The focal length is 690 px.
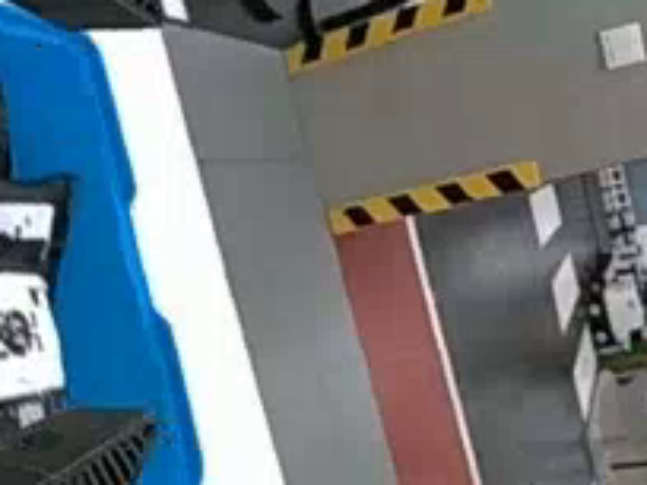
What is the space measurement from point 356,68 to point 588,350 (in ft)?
21.729

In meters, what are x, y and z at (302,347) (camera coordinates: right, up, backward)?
(-0.059, -0.339, -2.267)

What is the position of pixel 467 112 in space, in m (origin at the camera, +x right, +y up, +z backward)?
(0.500, 0.450, -2.318)

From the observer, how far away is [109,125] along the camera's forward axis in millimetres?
474

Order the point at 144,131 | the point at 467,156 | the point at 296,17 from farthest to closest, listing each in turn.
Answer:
the point at 296,17, the point at 467,156, the point at 144,131

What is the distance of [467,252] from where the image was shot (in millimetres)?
4273

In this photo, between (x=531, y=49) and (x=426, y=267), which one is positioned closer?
(x=531, y=49)

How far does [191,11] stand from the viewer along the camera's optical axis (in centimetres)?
213.6

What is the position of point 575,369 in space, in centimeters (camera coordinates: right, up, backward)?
(263.5, -133.1, -694.4)

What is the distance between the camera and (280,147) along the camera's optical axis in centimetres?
241.8

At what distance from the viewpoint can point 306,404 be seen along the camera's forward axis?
7.286ft

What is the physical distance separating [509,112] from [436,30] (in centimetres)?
38.8

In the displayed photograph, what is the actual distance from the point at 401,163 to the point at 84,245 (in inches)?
80.43

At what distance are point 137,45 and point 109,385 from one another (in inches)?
12.31

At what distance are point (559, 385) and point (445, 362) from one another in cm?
309.1

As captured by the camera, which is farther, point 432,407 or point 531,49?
point 432,407

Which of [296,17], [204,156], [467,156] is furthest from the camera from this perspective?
[296,17]

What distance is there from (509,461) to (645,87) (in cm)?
275.3

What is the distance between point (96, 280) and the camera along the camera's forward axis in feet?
1.544

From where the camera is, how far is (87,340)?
47.3 cm

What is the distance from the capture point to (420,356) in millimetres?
3266

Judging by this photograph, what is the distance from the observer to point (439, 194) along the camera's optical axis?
2410 millimetres

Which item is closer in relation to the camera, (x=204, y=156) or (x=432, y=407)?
(x=204, y=156)
